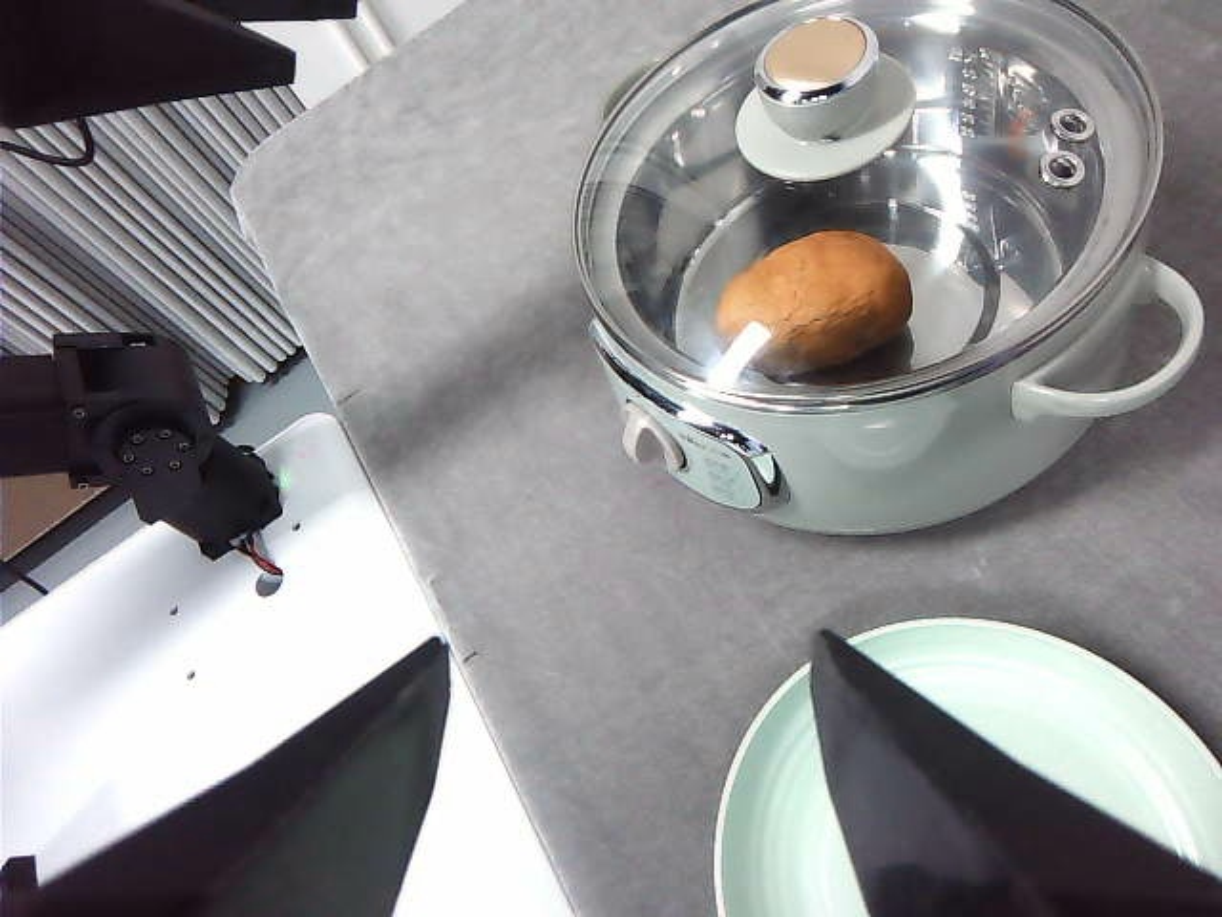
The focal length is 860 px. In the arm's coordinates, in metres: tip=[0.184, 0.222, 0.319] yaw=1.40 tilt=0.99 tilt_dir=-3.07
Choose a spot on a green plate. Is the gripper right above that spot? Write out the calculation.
Green plate: at (1070, 736)
Going straight down, the gripper lands at: (867, 902)
Offset right in the picture ≈ 0.092 m
Offset up in the picture ≈ 0.056 m
Picture right, in the arm's axes = (cos(yaw), sin(yaw)) = (cos(1.40), sin(1.40)) = (0.170, 0.985)
Picture up, in the arm's axes = (-sin(yaw), cos(yaw)) = (-0.985, 0.170)
Move = offset right × picture right + offset up × picture up = 0.092 × (0.170, 0.985) + 0.056 × (-0.985, 0.170) = (-0.040, 0.100) m
Goal = tip + move = (0.184, 0.222) + (-0.040, 0.100) = (0.144, 0.322) m
Distance to move = √((-0.040)² + 0.100²) = 0.108 m
Lined up (within 0.02 m)? 0.108 ≥ 0.02, so no
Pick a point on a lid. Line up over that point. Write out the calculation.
Lid: at (993, 113)
Going straight down, the gripper lands at: (867, 902)
Offset right in the picture ≈ 0.115 m
Offset up in the picture ≈ 0.306 m
Picture right, in the arm's axes = (cos(yaw), sin(yaw)) = (cos(1.40), sin(1.40)) = (0.170, 0.985)
Picture up, in the arm's axes = (-sin(yaw), cos(yaw)) = (-0.985, 0.170)
Move = offset right × picture right + offset up × picture up = 0.115 × (0.170, 0.985) + 0.306 × (-0.985, 0.170) = (-0.282, 0.165) m
Goal = tip + move = (0.184, 0.222) + (-0.282, 0.165) = (-0.098, 0.387) m
Distance to move = √((-0.282)² + 0.165²) = 0.327 m
Lined up before the move (within 0.02 m)? 0.327 ≥ 0.02, so no
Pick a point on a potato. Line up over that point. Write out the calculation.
Potato: at (816, 298)
Going straight down, the gripper lands at: (867, 902)
Offset right in the picture ≈ 0.023 m (as if seen from straight overhead; perspective puts the point's pixel left of the landing spot)
Offset up in the picture ≈ 0.229 m
Picture right, in the arm's axes = (cos(yaw), sin(yaw)) = (cos(1.40), sin(1.40)) = (0.170, 0.985)
Picture up, in the arm's axes = (-sin(yaw), cos(yaw)) = (-0.985, 0.170)
Move = offset right × picture right + offset up × picture up = 0.023 × (0.170, 0.985) + 0.229 × (-0.985, 0.170) = (-0.222, 0.062) m
Goal = tip + move = (0.184, 0.222) + (-0.222, 0.062) = (-0.038, 0.284) m
Distance to move = √((-0.222)² + 0.062²) = 0.230 m
Lined up before the move (within 0.02 m)? 0.230 ≥ 0.02, so no
